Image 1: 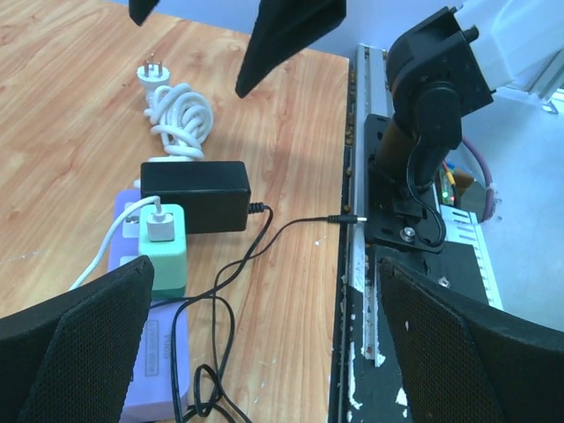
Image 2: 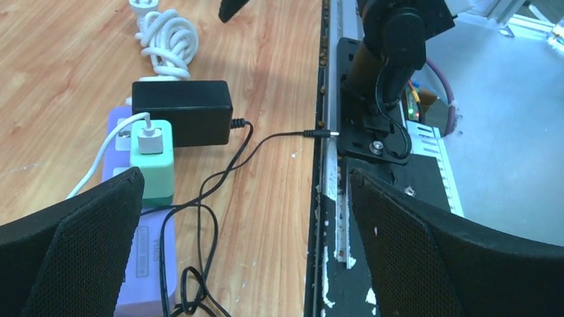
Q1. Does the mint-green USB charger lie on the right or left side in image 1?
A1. Left.

